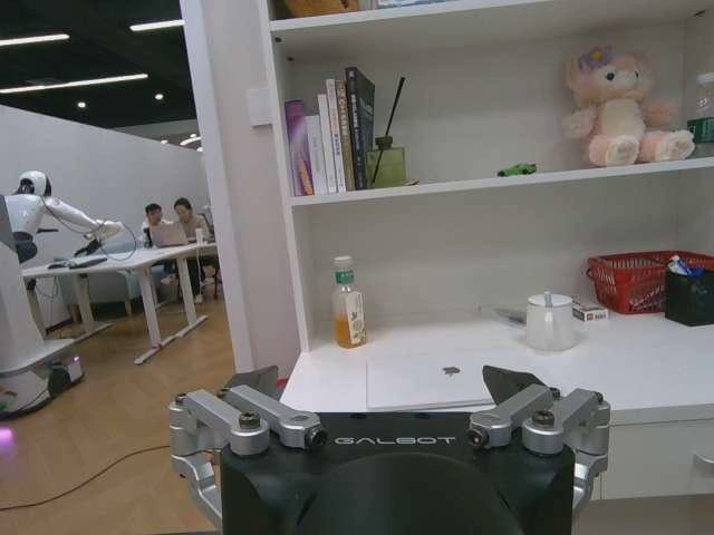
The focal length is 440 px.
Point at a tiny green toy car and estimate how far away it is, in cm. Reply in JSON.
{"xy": [521, 167], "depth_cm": 94.0}
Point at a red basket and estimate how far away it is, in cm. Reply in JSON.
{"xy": [628, 279], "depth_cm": 99.9}
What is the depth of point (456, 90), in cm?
109.7
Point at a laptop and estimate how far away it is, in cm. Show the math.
Pixel: (170, 234)
Edge pixels: (152, 238), (184, 232)
Size in the image = √((184 − 152)² + (238 − 232)²) = 33 px
Physical size ≈ 36.6 cm
Depth = focal length × physical size ÷ size in the image = 440 × 36.6 ÷ 33 = 488.0 cm
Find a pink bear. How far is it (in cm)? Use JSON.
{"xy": [610, 84], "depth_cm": 97.3}
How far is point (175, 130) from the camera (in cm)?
592.7
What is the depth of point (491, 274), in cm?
118.6
